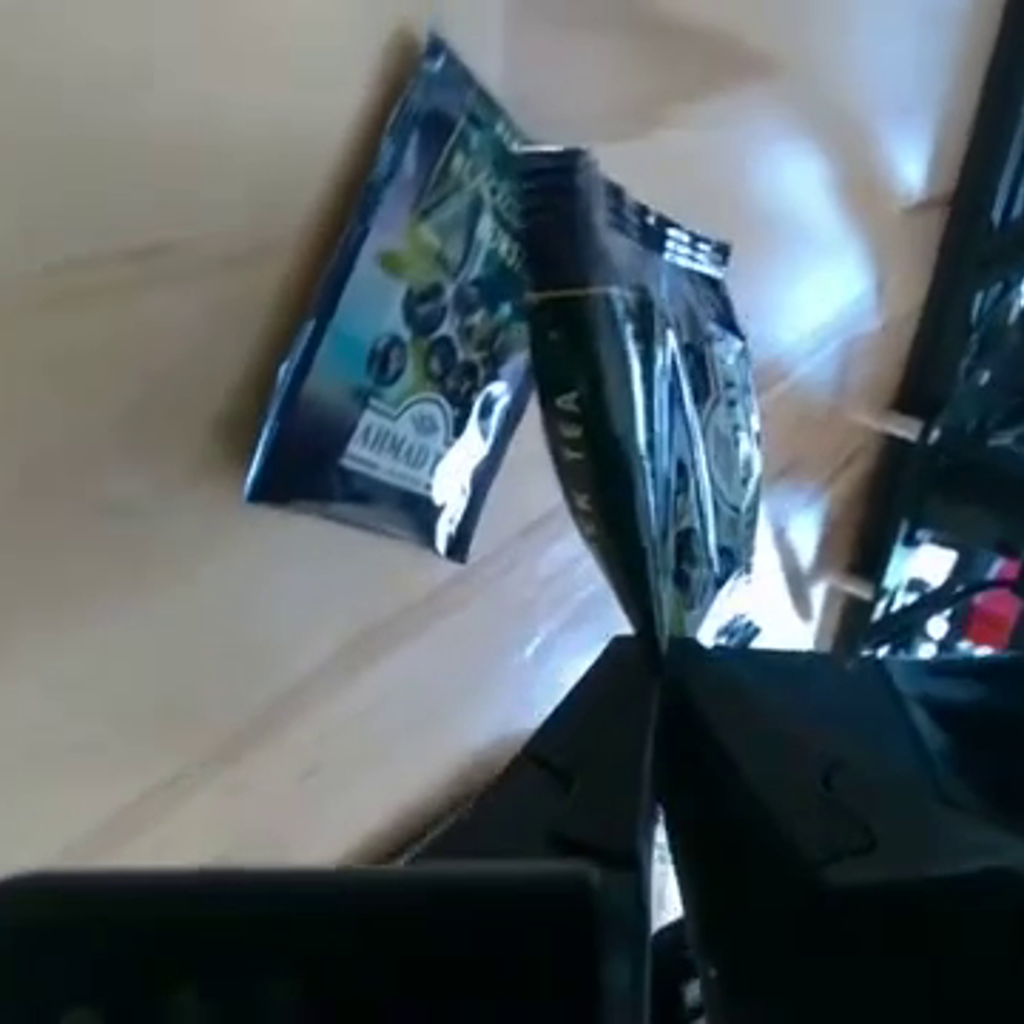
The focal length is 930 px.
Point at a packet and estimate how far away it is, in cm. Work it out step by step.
Position in the image: (402, 393)
Edge pixels: (350, 523), (508, 117)
Size in pixels = sqrt((508 - 350)^2 + (523 - 117)^2) = 436 px
True size ≈ 7.0 cm
Distance from the camera = focal length * true size / size in pixels = 930 * 7.0 / 436 = 14.9 cm
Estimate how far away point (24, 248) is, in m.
0.096
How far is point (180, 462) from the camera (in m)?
0.123
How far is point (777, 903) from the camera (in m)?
0.065
